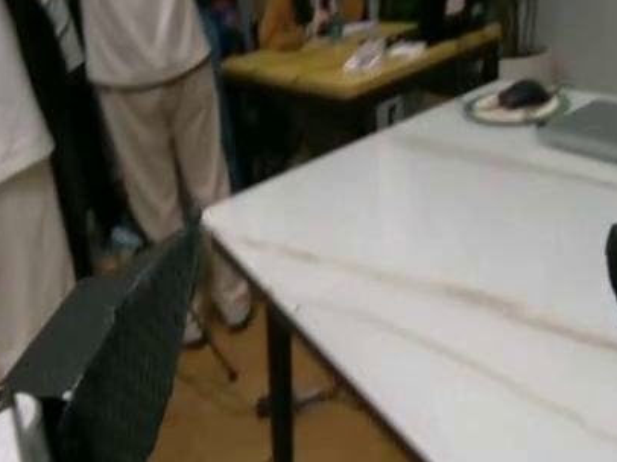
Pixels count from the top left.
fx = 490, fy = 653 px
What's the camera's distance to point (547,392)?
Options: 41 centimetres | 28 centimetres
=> 41 centimetres
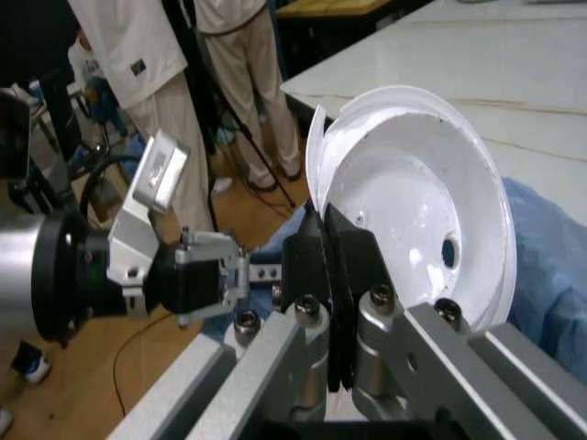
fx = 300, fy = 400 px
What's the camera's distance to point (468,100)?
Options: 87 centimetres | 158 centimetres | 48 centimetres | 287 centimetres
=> 48 centimetres
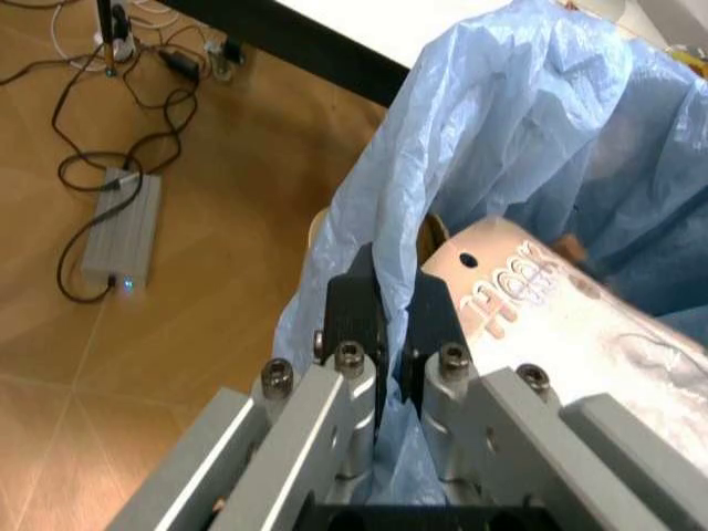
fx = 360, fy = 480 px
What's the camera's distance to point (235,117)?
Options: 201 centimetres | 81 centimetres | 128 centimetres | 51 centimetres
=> 128 centimetres
